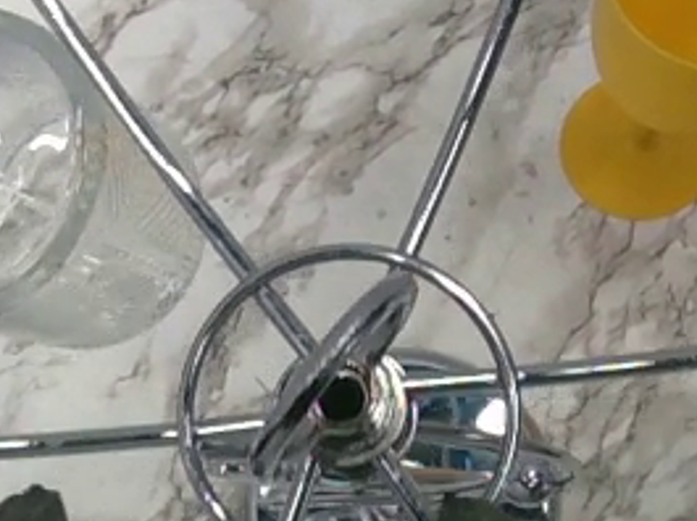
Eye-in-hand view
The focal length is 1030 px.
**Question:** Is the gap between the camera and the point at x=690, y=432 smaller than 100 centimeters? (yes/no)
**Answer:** Yes

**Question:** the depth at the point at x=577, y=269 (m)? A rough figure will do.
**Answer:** 0.50 meters

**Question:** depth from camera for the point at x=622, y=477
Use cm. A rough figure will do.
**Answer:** 47 centimeters

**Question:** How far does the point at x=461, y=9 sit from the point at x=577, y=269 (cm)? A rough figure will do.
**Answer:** 15 centimeters

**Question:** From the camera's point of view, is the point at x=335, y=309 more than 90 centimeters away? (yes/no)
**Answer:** No

